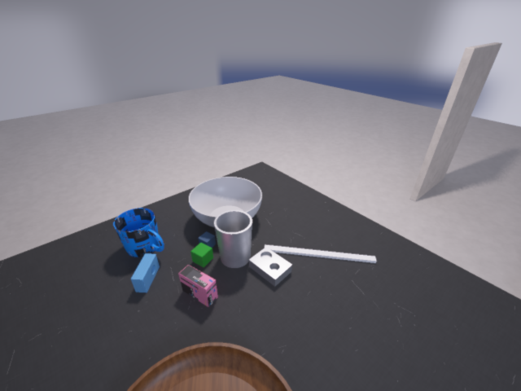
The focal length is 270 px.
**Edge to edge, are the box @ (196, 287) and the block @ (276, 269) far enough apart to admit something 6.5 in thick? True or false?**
false

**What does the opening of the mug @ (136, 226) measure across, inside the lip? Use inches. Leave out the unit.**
3.0

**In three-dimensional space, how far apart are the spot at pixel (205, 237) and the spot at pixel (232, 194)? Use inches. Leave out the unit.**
7.0

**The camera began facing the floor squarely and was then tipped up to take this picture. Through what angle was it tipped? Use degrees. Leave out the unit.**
56

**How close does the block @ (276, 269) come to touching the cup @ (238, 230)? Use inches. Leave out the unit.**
0.3

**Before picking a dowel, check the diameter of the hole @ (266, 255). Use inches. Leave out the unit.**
1.0

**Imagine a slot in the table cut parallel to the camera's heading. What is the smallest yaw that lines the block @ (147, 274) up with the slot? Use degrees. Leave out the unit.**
4

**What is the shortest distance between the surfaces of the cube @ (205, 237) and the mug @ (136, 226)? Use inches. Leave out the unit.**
2.8

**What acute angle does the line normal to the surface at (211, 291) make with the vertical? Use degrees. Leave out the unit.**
89

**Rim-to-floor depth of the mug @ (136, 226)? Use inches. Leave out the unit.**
2.8

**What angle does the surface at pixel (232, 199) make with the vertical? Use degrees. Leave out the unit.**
49

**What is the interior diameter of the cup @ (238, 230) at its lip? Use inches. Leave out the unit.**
2.6

